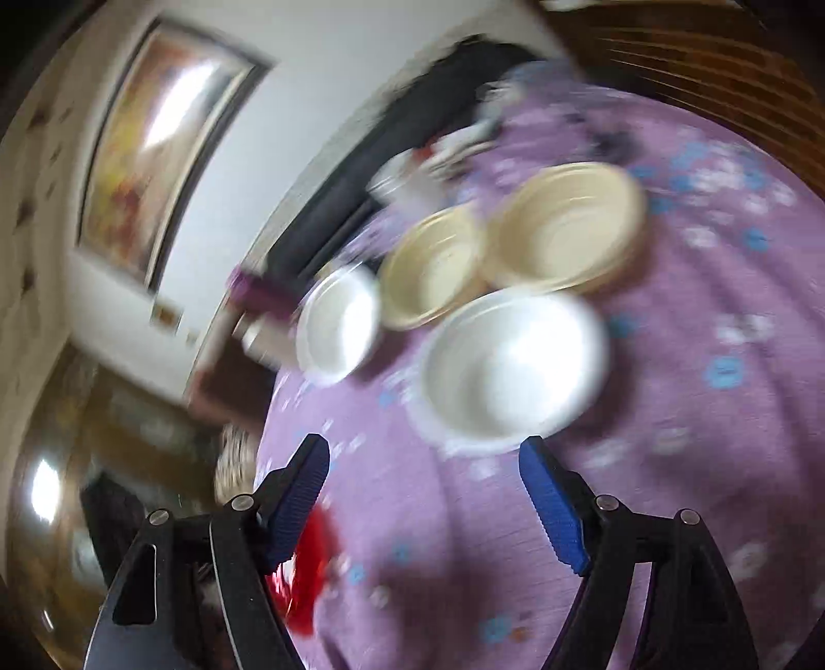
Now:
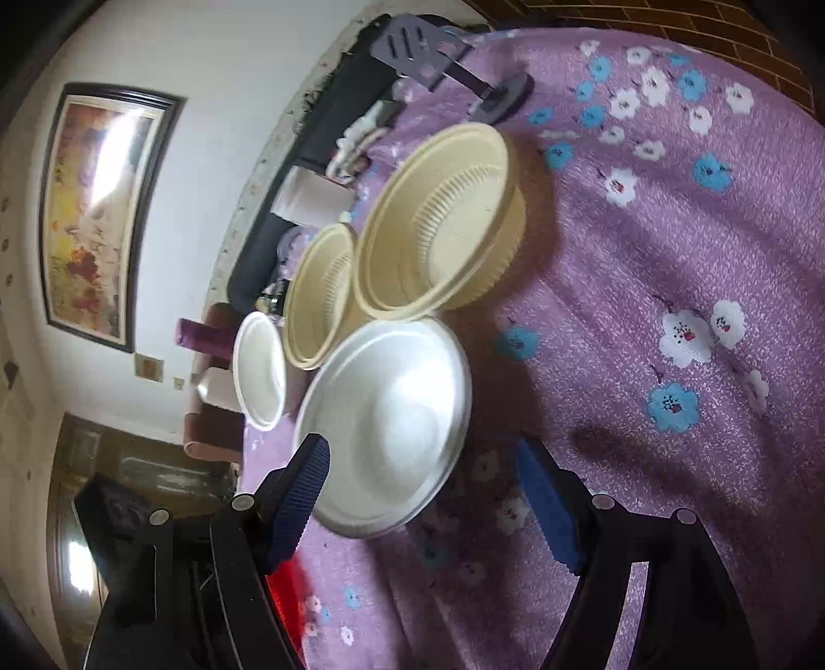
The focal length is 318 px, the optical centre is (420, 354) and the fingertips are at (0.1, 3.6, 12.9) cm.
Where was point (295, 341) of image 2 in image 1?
[392, 301]
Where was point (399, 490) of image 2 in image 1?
[498, 431]
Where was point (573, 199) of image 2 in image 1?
[668, 238]
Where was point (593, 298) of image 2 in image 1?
[679, 306]
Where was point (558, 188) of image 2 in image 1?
[656, 228]
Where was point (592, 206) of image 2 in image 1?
[682, 246]
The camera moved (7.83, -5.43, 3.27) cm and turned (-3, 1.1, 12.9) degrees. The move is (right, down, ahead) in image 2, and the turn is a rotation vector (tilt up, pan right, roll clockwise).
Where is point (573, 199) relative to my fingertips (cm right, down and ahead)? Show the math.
Match in image 1: (668, 238)
Lens distortion: too large to triangulate
Estimated depth: about 13.4 cm
Right of the camera: about 7.7 cm
Down from the camera: about -7.9 cm
From the fingertips = (right, down, depth) - fingertips = (7.7, -7.9, 13.4) - (0.1, 3.6, 12.9) = (7.6, -11.5, 0.5) cm
Between the fingers? no
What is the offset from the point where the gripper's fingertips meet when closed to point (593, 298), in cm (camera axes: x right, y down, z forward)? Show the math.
Match in image 1: (679, 306)
Lens distortion: too large to triangulate
Estimated depth: about 12.7 cm
Right of the camera: about 7.8 cm
Down from the camera: about -2.5 cm
From the fingertips = (right, down, depth) - fingertips = (7.8, -2.5, 12.7) - (0.1, 3.6, 12.9) = (7.7, -6.1, -0.2) cm
Between the fingers? no
